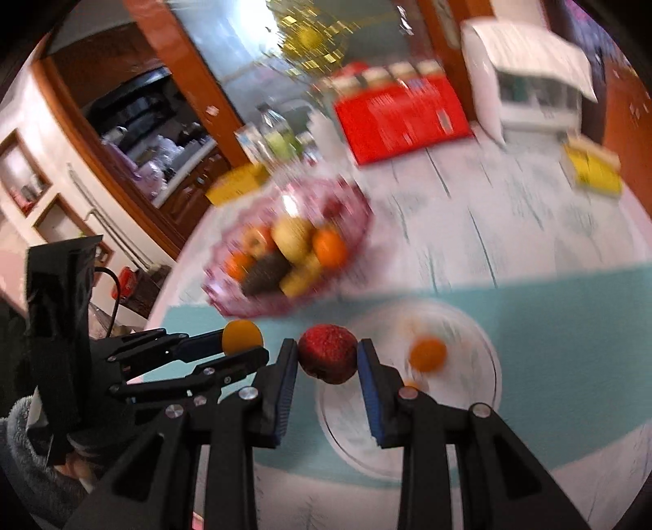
Measured from the camera, point (538, 297) is 22.2 cm away.
From the lens, the red package @ (404, 118) is about 41.6 cm away.
Relative to the camera, the dark red fruit @ (328, 354) sits at a depth of 11.6 cm.
Seen from the camera, point (467, 359) lies at a depth of 22.7 cm.
From the viewpoint of this photo, point (446, 282) is 28.8 cm away.
